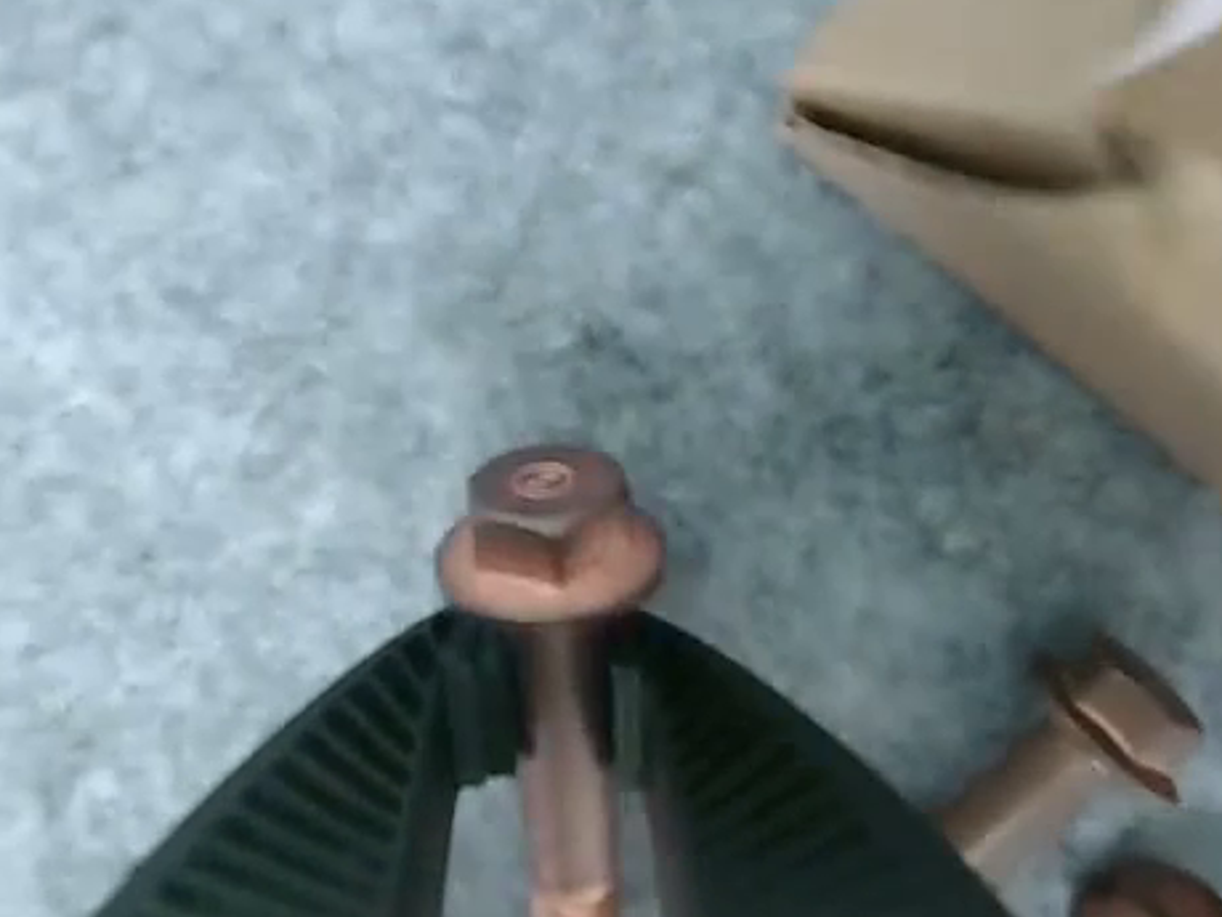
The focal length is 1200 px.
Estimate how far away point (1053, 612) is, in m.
0.14
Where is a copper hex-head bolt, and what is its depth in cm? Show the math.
Position in the image: (1117, 724)
Edges: (949, 803), (1179, 699)
Apparent size = sqrt((1179 - 949)**2 + (803 - 699)**2) = 252 px
Real size ~ 2.9 cm
Distance from the camera = focal length * real size / apparent size = 1200 * 2.9 / 252 = 13.8 cm
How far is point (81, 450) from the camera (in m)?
0.12
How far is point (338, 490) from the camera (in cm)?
12.5
